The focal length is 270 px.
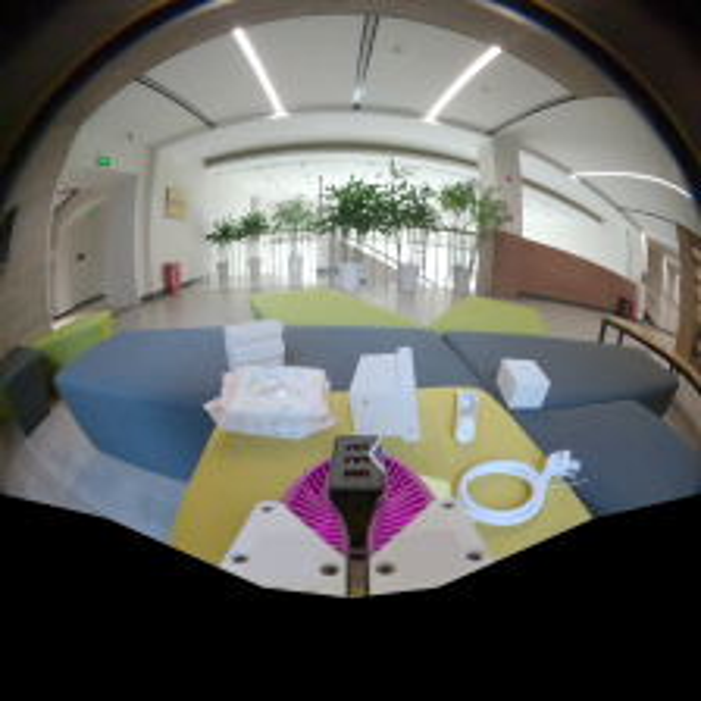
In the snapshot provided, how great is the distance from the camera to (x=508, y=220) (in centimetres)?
384.0

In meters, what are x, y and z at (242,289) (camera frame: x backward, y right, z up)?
(-4.236, -1.806, 1.005)

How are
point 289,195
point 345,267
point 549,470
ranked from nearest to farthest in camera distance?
point 549,470 → point 345,267 → point 289,195

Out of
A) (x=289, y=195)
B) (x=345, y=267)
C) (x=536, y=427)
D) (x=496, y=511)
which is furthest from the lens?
(x=289, y=195)

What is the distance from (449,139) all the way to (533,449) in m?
5.75

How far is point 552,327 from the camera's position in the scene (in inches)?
105.19

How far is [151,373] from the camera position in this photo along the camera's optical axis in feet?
1.79

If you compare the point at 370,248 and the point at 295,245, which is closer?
the point at 370,248

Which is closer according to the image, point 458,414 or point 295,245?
point 458,414

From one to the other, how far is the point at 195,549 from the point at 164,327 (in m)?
2.92

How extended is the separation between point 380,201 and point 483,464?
3932mm

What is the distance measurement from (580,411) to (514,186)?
509.3 cm

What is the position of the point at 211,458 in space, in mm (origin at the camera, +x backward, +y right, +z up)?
(-267, -161, -125)

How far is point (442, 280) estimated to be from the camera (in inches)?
190.90

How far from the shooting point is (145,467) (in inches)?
24.18

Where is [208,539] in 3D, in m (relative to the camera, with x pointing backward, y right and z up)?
(-0.167, -0.124, -0.165)

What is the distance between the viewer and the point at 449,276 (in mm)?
4660

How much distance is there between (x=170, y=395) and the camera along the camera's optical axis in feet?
1.55

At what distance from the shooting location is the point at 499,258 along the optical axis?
4048mm

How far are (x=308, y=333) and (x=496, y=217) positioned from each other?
4.37m

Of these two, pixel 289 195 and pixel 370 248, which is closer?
pixel 370 248

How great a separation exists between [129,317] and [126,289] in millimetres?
911

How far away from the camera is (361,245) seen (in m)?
4.64
